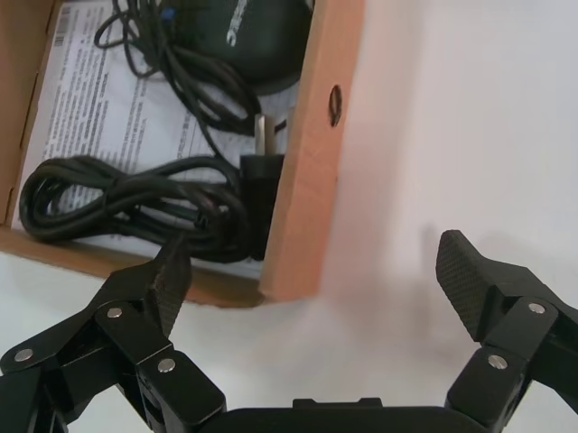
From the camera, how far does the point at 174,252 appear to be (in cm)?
13.3

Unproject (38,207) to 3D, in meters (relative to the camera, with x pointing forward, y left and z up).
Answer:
(0.239, 0.153, 0.006)

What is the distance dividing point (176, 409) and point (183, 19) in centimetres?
19.0

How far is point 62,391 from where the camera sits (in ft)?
0.29

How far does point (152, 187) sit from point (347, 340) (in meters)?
0.12

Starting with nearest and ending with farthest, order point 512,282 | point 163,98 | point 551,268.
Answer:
point 512,282
point 551,268
point 163,98

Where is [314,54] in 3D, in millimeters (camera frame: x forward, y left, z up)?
(145, -9, 60)

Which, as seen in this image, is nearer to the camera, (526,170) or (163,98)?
(526,170)

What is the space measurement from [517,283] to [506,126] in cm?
8.7

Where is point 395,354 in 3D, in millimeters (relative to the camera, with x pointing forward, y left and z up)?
(174, -47, -62)

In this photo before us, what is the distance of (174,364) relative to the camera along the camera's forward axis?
80 millimetres

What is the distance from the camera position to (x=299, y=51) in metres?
0.19

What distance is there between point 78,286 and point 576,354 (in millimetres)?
254

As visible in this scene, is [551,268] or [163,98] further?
[163,98]

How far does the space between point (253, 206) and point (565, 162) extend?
0.13m

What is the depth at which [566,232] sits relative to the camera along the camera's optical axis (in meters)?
0.16

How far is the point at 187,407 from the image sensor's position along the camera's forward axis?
2.78 inches

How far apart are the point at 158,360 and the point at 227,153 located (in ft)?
0.47

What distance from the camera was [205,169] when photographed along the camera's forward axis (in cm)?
21.0

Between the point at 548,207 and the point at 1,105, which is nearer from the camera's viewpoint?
the point at 548,207

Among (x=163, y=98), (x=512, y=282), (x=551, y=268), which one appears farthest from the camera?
(x=163, y=98)

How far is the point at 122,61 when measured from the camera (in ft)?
0.81

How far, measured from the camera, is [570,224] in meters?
0.16
